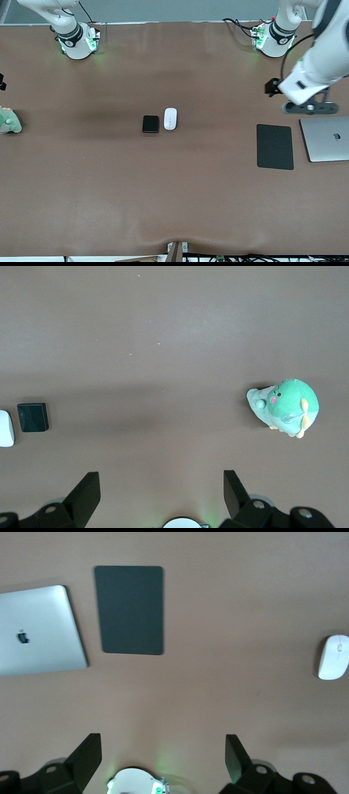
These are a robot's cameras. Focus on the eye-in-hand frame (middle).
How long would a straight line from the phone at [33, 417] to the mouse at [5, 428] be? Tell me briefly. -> Somewhere around 9.1 centimeters.
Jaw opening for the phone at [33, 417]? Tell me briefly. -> Around 7.9 centimeters across.
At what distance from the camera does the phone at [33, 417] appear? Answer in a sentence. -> The phone at [33, 417] sits about 60.1 centimeters away.
